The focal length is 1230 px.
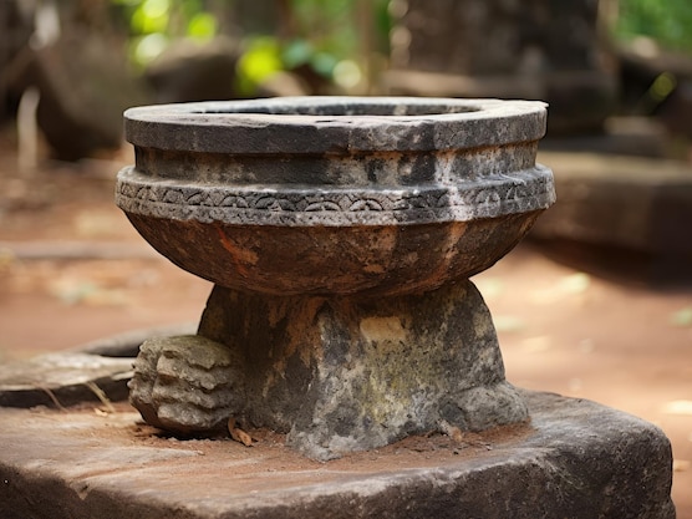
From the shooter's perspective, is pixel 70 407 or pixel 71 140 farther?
pixel 71 140

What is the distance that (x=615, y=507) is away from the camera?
110 inches

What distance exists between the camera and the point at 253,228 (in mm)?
2560

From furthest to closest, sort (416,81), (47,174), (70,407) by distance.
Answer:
(47,174) > (416,81) > (70,407)

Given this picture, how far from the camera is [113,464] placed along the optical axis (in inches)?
104

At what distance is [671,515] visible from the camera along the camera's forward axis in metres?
2.93

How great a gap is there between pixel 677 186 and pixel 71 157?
5.35m

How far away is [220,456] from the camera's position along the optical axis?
8.94 ft

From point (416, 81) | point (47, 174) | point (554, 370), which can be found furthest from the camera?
point (47, 174)

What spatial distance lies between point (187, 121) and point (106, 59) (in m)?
7.43

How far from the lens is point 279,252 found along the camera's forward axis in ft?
8.51

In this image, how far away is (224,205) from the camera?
2563 millimetres

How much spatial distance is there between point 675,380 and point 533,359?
626 mm

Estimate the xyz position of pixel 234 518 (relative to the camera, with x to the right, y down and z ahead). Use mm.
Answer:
(-209, 485, 2302)

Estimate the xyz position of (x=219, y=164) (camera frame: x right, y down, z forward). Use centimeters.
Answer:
(-27, -20, 263)

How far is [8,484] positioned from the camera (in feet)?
8.94

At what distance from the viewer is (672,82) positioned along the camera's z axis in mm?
10561

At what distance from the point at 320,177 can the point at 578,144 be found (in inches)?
197

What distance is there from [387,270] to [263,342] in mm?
431

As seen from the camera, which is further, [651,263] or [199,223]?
[651,263]

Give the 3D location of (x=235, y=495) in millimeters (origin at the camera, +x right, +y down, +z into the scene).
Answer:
(-213, 457, 2374)

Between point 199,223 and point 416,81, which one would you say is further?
point 416,81

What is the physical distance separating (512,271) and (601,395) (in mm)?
2177
